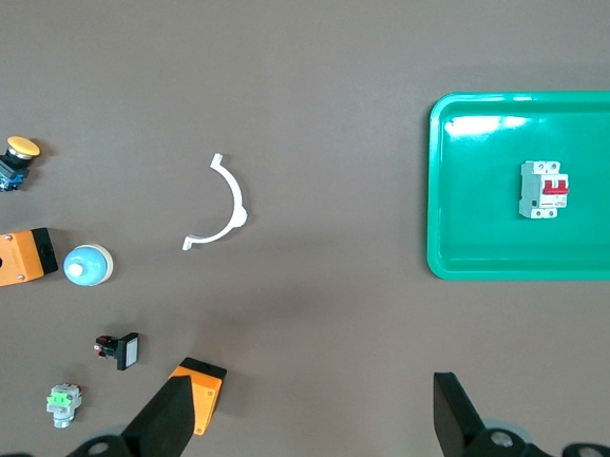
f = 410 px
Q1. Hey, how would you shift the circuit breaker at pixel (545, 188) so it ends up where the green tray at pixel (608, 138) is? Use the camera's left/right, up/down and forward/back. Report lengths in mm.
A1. right by 118 millimetres, then up by 77 millimetres, then forward by 52 millimetres

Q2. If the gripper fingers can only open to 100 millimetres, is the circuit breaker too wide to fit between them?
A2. no

